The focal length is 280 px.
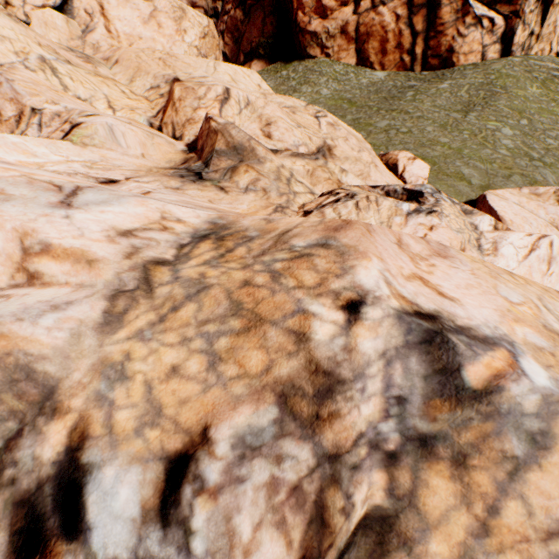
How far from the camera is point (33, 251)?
10.7 ft

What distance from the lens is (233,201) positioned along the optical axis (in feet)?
29.0

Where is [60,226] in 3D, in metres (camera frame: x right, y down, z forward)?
(-2.69, -0.65, 3.44)

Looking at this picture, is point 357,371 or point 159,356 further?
point 159,356

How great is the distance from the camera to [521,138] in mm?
19766

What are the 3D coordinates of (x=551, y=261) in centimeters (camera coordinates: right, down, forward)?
(826, -54, 848)

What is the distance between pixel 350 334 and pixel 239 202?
721 cm

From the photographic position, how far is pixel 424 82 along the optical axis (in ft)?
93.8

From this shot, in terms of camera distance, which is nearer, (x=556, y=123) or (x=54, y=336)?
(x=54, y=336)

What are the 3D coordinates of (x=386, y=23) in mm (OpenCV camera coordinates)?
(11383, -27272, 29734)

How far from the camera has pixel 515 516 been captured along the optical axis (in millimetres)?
2377

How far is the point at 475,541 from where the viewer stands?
2398 millimetres

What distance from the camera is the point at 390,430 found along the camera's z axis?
8.50 ft

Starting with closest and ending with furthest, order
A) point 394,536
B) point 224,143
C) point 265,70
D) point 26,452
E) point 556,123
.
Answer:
point 26,452 → point 394,536 → point 224,143 → point 556,123 → point 265,70

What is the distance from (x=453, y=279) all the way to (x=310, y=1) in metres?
42.5

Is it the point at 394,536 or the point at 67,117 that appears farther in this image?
the point at 67,117

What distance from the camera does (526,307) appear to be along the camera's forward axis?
3777 millimetres

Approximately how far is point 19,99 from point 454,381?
697 inches

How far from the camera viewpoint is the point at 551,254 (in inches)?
334

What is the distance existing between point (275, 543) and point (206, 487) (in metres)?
0.68

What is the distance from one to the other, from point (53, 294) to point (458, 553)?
4638mm

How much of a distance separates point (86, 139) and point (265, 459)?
500 inches

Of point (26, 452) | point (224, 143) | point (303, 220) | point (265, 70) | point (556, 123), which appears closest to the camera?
point (26, 452)
